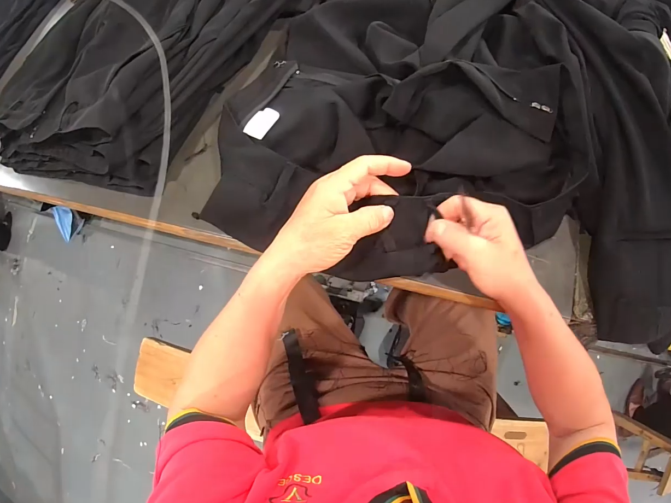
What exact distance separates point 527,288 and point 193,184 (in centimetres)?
35.4

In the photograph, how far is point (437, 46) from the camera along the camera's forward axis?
0.30 meters

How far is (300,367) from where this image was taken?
468mm

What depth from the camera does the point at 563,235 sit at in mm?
330

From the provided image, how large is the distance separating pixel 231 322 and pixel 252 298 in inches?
1.25

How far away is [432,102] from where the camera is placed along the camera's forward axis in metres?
0.30

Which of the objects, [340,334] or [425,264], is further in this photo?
[340,334]

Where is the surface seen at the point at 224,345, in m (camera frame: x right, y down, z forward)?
(-0.096, 0.082, 0.273)

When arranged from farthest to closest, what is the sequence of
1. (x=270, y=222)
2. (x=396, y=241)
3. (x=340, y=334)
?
(x=340, y=334), (x=270, y=222), (x=396, y=241)

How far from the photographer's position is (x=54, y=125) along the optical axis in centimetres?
26.0

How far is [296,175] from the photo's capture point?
315 millimetres

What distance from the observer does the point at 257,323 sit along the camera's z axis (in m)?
0.28

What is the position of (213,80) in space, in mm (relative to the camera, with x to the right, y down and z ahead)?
(-142, -210, 348)

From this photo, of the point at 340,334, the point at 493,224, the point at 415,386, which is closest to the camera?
the point at 493,224

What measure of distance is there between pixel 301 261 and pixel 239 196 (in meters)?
0.10

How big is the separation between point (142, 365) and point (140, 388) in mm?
50

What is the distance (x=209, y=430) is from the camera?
0.812ft

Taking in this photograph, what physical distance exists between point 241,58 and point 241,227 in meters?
0.24

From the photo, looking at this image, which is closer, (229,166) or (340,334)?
(229,166)

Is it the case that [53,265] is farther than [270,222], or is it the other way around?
[53,265]

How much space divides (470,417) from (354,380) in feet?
0.60

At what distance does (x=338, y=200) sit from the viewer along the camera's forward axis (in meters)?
0.26

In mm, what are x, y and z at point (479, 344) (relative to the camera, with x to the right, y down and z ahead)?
(235, 146, 488)
